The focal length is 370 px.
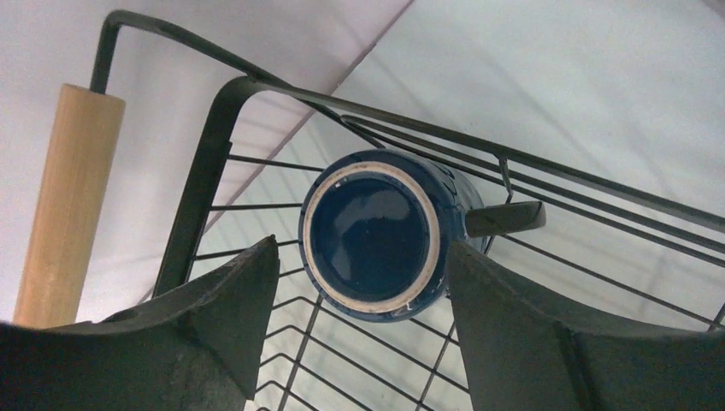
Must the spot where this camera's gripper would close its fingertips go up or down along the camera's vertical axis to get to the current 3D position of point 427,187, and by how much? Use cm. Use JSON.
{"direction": "up", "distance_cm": 2.4}

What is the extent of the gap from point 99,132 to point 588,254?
0.26m

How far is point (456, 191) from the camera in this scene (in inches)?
7.09

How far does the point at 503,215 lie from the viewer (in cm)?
17.3

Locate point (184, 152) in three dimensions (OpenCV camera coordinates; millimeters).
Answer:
(-137, -40, 278)

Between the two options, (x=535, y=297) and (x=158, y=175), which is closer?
(x=535, y=297)

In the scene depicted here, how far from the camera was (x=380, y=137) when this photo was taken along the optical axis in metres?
0.28

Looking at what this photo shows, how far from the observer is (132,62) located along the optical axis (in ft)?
0.63

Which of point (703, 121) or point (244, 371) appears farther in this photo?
point (703, 121)

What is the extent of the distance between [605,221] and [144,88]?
0.27 m

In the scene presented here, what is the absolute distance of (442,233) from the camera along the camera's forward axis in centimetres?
15.8

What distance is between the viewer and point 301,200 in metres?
0.32

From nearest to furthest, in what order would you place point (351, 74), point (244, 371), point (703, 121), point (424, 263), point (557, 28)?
point (244, 371), point (424, 263), point (703, 121), point (557, 28), point (351, 74)

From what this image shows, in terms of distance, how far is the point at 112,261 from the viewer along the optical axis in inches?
12.42

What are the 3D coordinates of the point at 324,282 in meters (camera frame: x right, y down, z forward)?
(-0.020, 0.037, 0.181)

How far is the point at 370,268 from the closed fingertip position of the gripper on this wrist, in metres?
0.03

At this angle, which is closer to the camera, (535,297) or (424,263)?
(535,297)

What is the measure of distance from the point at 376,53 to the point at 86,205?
23.1 centimetres

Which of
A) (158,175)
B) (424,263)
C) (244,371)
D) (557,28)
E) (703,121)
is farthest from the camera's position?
(158,175)

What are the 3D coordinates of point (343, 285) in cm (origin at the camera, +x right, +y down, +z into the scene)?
(-1.1, 3.9, 17.9)

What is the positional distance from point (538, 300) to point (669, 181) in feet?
0.63

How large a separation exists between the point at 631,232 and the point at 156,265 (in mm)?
409

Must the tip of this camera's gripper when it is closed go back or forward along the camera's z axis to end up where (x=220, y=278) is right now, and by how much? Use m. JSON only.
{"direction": "back", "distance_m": 0.048}

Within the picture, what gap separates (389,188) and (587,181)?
0.267ft

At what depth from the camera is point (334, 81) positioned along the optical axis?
1.028ft

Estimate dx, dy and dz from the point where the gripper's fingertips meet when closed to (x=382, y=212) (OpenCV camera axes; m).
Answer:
(0.009, -0.014, 0.021)

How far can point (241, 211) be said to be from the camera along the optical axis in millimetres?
352
